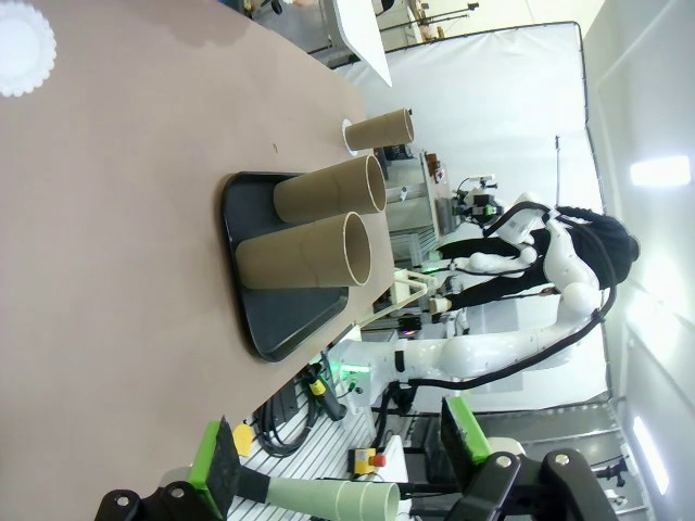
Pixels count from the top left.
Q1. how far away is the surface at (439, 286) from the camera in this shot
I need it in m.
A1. 2.244 meters.

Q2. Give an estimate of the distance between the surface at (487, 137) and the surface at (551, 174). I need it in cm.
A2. 58.7 centimeters.

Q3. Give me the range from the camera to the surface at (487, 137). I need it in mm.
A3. 2726 millimeters.

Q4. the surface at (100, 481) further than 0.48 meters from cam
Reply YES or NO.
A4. NO.

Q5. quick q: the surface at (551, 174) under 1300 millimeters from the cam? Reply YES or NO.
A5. NO.

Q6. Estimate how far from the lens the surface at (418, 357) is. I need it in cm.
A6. 93.7 centimeters.

